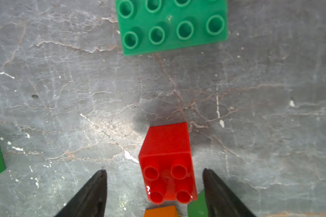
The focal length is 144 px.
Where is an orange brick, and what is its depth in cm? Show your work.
Location: (161, 215)
Endpoints: (144, 214), (178, 214)
Apparent span = 178 - 144 = 34 px
Actual span ~ 3.3 cm
Distance from the camera = focal length * actual span / apparent span = 144 * 3.3 / 34 = 14.0 cm
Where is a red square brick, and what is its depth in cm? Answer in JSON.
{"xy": [166, 145], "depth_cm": 9.4}
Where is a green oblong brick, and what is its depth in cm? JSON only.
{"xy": [172, 14], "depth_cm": 8.3}
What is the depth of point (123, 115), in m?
0.125
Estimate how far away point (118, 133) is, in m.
0.130
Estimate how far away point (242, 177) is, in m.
0.121
